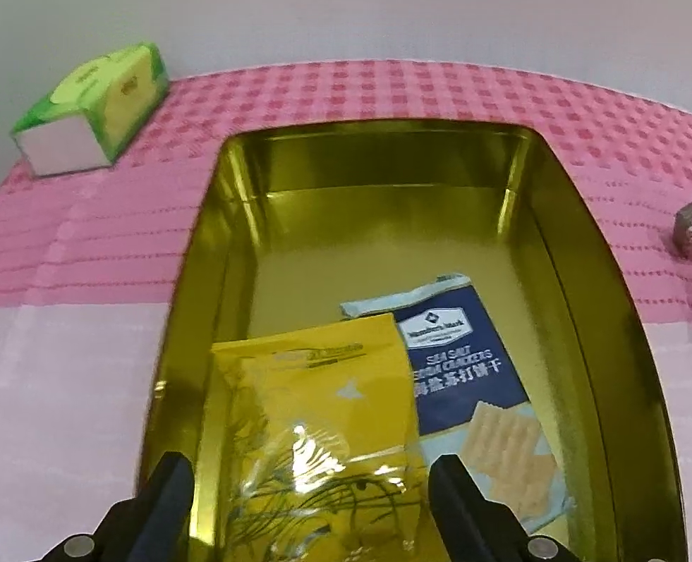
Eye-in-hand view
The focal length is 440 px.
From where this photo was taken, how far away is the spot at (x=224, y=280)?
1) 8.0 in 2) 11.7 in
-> 1)
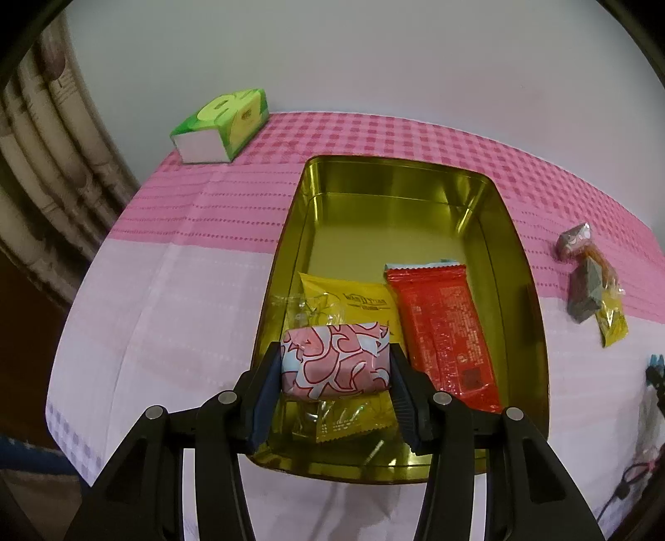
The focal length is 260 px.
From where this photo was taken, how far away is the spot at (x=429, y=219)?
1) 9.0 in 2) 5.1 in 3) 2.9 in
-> 1)
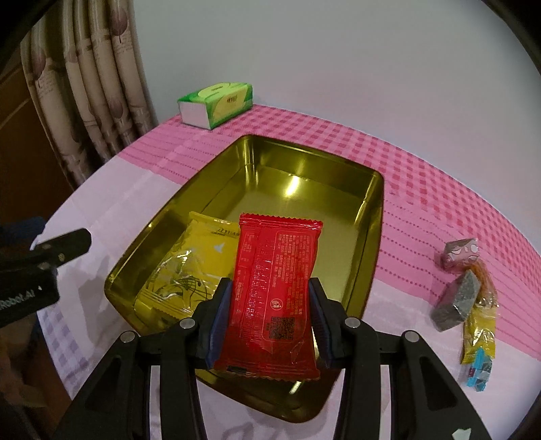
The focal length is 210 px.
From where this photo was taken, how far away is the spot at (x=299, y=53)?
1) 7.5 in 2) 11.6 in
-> 2)
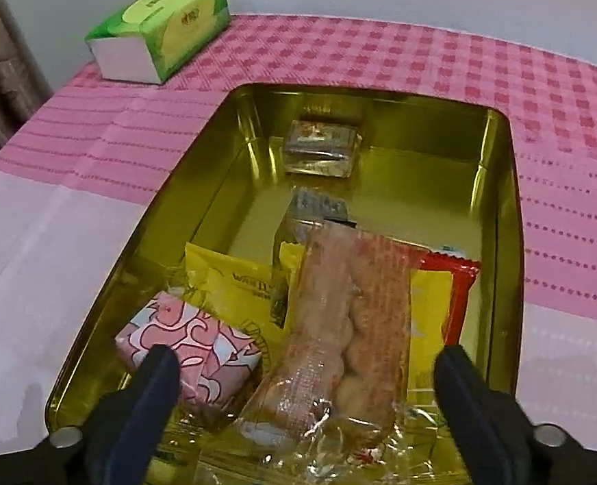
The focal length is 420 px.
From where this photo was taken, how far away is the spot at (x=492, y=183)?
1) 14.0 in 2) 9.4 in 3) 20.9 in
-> 2)
